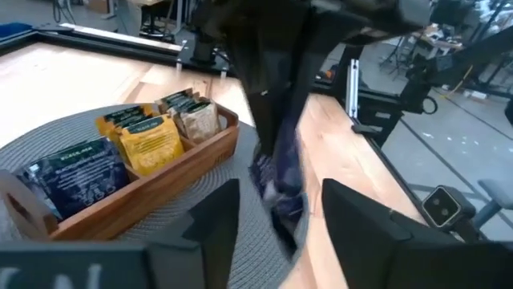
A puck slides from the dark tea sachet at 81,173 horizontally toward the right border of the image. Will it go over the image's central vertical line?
yes
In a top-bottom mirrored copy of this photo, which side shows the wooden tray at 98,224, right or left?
left
